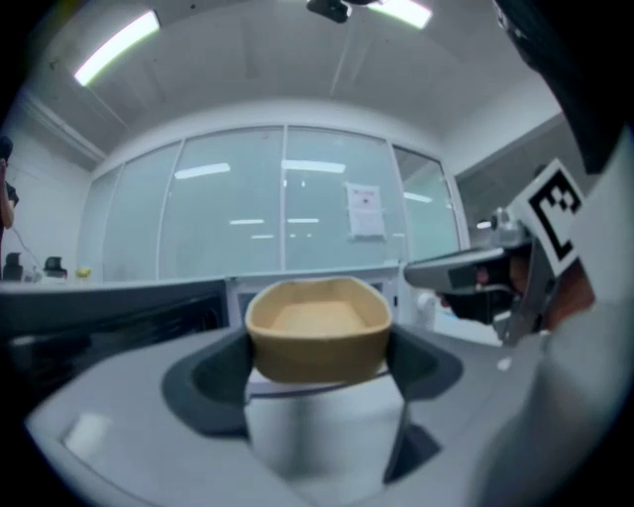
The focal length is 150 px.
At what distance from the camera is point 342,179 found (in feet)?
3.84

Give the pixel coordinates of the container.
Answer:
(318, 326)

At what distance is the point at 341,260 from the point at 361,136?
1311 millimetres

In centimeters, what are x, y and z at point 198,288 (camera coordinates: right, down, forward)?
(-14.2, 4.1, 14.8)

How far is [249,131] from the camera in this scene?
1.08 meters

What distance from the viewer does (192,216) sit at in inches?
36.94

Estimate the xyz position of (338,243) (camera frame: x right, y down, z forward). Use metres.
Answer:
(0.148, -0.084, 1.106)

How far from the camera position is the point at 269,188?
105.9 centimetres

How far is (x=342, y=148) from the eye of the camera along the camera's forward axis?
121.4 cm

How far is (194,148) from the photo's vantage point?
98.4 cm

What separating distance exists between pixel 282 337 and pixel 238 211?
1162mm

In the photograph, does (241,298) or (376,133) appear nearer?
(241,298)

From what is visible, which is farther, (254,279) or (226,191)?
(226,191)

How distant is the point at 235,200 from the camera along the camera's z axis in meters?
1.01

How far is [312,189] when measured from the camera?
1.12m

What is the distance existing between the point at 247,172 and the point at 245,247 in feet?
1.99

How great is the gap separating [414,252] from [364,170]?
2.879ft
